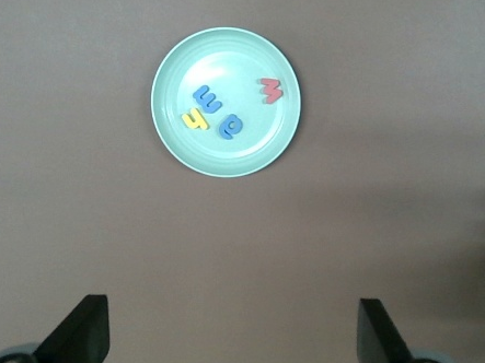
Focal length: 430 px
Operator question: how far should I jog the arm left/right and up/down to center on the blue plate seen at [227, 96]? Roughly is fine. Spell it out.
Left thirty-six millimetres, up one hundred ten millimetres.
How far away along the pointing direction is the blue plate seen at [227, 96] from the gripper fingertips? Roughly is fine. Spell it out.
Four hundred twenty-seven millimetres.
